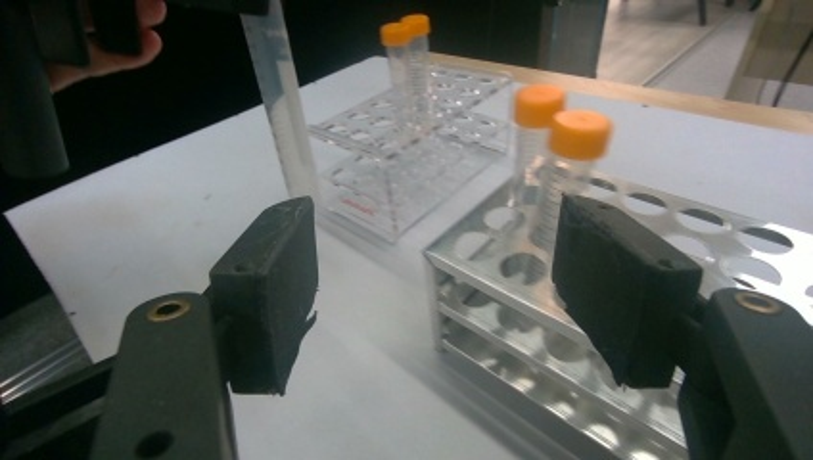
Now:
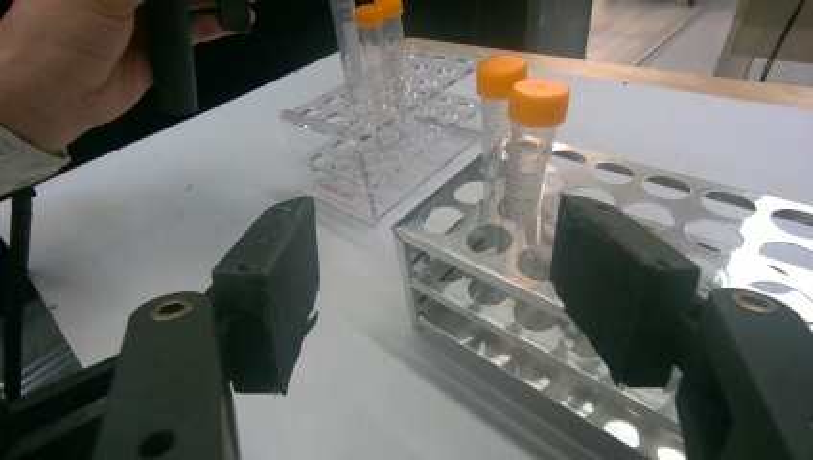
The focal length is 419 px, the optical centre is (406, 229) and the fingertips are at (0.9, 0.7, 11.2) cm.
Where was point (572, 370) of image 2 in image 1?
[596, 400]
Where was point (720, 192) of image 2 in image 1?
[755, 228]
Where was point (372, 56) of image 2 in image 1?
[397, 73]
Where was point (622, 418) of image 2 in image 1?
[646, 450]
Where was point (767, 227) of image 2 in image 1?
[807, 265]
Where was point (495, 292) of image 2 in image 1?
[522, 319]
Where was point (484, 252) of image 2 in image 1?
[511, 277]
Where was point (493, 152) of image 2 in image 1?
[524, 177]
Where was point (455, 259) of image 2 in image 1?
[478, 282]
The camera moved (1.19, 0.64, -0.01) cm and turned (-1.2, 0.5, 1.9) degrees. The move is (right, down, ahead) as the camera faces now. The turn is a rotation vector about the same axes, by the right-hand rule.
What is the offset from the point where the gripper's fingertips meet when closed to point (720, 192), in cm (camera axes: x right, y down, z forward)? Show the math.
Match in image 1: (755, 228)
Lens distortion: small
Without the rotation = (755, 228) rotated by (1.2, -0.5, -1.9) degrees = (749, 208)
Parallax in x = 749 - 720 = 29 px
Pixels from centre = 749 - 406 = 343 px
Depth = (focal length · move right - pixels from centre · move ahead) / parallax = (419 · 1.19 - 343 · (-0.01)) / 29 = (498.61 - (-3.43)) / 29 = 502.04 / 29 = 17.3 cm
Right of the camera ≈ 13.1 cm
Down from the camera ≈ -1.6 cm
From the fingertips = (right, down, depth) - fingertips = (13.1, -1.6, 17.3) - (0.9, 0.7, 11.2) = (12.2, -2.3, 6.1) cm
Between the fingers? no
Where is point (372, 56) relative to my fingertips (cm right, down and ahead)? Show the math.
Match in image 1: (397, 73)
Lens distortion: small
Without the rotation = (397, 73) rotated by (1.2, -0.5, -1.9) degrees = (388, 63)
Parallax in x = 388 - 372 = 16 px
Pixels from centre = 388 - 406 = -18 px
Depth = (focal length · move right - pixels from centre · move ahead) / parallax = (419 · 1.19 - (-18) · (-0.01)) / 16 = (498.61 - 0.18) / 16 = 498.43 / 16 = 31.2 cm
Right of the camera = (x - centre x) · depth / focal length = (372 - 406) · 31.2 / 419 = -2.5 cm
Down from the camera = (y - centre y) · depth / focal length = (56 - 229) · 31.2 / 419 = -12.9 cm
From the fingertips = (right, down, depth) - fingertips = (-2.5, -12.9, 31.2) - (0.9, 0.7, 11.2) = (-3.4, -13.6, 20.0) cm
Between the fingers? no
